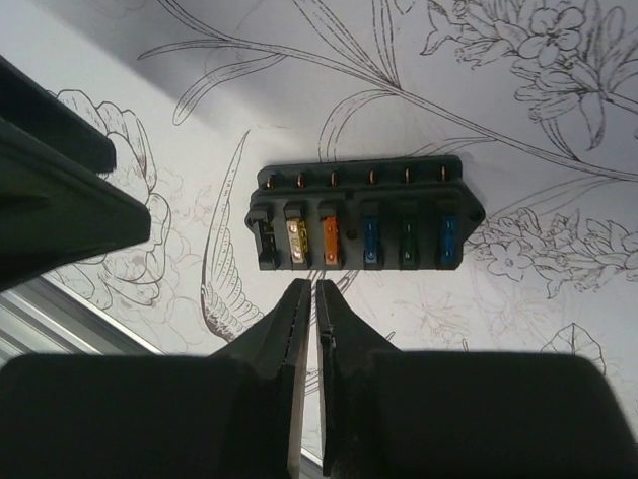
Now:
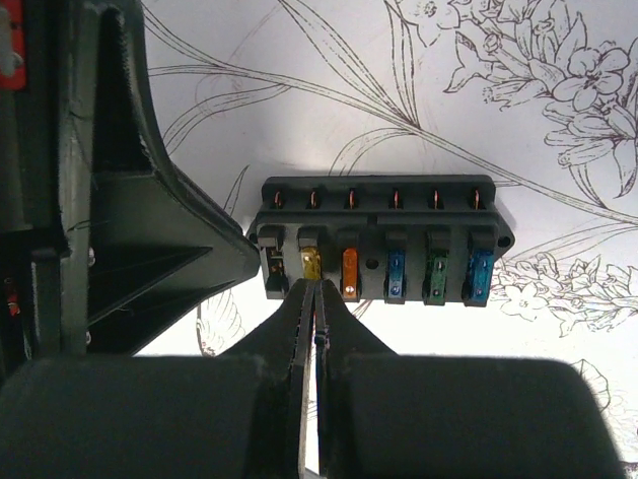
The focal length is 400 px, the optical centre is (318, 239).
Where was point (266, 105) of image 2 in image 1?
[265, 72]
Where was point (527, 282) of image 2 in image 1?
[511, 240]
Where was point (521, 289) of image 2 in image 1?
[506, 247]
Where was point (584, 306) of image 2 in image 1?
[569, 265]
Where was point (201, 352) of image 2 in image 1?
[204, 321]
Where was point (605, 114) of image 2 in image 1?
[568, 69]
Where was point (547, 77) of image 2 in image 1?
[512, 37]
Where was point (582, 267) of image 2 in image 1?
[563, 222]
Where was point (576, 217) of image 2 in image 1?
[552, 171]
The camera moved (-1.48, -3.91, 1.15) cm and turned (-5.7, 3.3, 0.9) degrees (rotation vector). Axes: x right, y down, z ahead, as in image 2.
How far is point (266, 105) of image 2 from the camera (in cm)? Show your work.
Match in image 1: (265, 72)
Lens distortion: small
Without the rotation = (265, 72) rotated by (5.7, -3.3, -0.9) degrees = (235, 22)
Shift in y = 22 - 105 = -83 px
Pixels from centre = 22 - 239 = -217 px
Depth = (focal length * move down - pixels from centre * move ahead) / shift = (400 * (-3.91) - (-217) * 1.15) / (-83) = (-1564 - (-249.55)) / (-83) = -1314.45 / (-83) = 15.8 cm
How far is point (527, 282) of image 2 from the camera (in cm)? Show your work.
Match in image 1: (511, 240)
Lens distortion: small
Without the rotation = (511, 240) rotated by (5.7, -3.3, -0.9) degrees = (484, 198)
Shift in y = 198 - 282 = -84 px
Pixels from centre = 198 - 239 = -41 px
Depth = (focal length * move down - pixels from centre * move ahead) / shift = (400 * (-3.91) - (-41) * 1.15) / (-84) = (-1564 - (-47.15)) / (-84) = -1516.85 / (-84) = 18.1 cm
